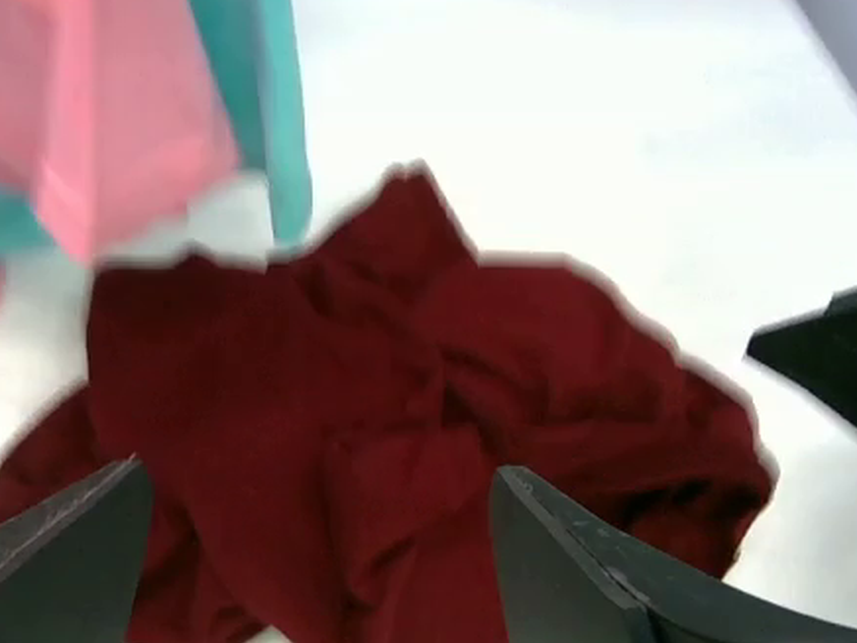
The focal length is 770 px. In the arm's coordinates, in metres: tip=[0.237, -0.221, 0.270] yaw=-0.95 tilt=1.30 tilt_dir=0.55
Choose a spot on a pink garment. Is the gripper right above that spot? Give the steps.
Pink garment: at (30, 30)
Going straight down, the gripper lands at: (210, 614)
Offset right in the picture ≈ -0.076 m
Offset up in the picture ≈ 0.132 m
Picture right, in the arm's axes = (cos(yaw), sin(yaw)) = (cos(-0.95), sin(-0.95)) = (0.582, -0.813)
Picture up, in the arm's axes = (-sin(yaw), cos(yaw)) = (0.813, 0.582)
Move = offset right * picture right + offset up * picture up = -0.076 * (0.582, -0.813) + 0.132 * (0.813, 0.582) = (0.063, 0.139) m
Target = tip + move = (0.237, -0.221) + (0.063, 0.139) = (0.300, -0.082) m
Length of the move = sqrt(0.063^2 + 0.139^2) = 0.153 m
Lined up (within 0.02 m)? 0.153 >= 0.02, so no
